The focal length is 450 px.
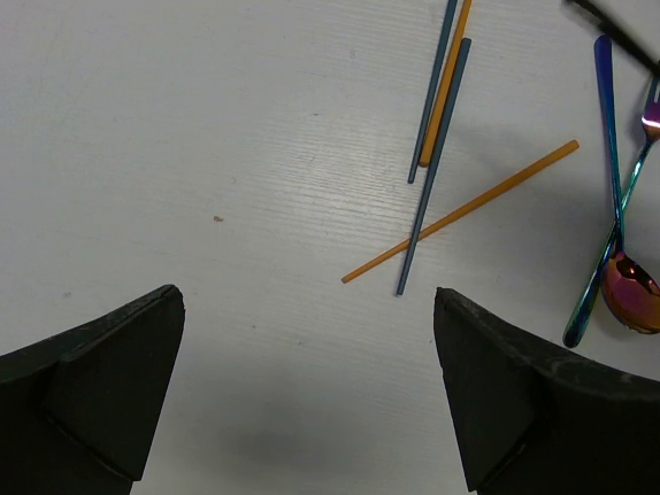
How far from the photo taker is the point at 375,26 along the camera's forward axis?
32.5 centimetres

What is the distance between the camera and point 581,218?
0.313 m

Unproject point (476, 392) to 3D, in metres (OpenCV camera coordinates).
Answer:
(0.035, 0.034, 0.108)

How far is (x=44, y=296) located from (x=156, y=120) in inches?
5.92

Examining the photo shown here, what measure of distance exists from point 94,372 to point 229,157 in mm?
247

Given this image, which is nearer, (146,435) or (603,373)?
(603,373)

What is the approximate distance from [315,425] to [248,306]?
0.093 m

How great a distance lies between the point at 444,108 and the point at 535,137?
6.7cm

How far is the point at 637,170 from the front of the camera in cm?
31.3

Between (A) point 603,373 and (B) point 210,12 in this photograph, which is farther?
(B) point 210,12

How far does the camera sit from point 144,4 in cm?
33.0

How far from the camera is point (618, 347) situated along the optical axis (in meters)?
0.307

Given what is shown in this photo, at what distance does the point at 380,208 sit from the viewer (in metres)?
0.316

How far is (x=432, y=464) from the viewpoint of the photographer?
0.996 feet

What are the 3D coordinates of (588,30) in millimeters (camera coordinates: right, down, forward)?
(185, -156, 322)

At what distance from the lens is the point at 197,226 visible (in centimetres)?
31.8

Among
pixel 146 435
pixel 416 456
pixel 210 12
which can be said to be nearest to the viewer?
pixel 146 435

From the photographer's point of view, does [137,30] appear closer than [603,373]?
No

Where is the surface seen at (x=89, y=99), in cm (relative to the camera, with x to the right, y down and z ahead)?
(-17.7, -10.9, 32.6)

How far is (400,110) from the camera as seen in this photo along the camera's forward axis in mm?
320

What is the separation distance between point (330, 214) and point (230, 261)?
3.05 inches

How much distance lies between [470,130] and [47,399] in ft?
0.997

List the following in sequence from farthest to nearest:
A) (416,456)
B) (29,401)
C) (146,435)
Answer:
(416,456), (146,435), (29,401)
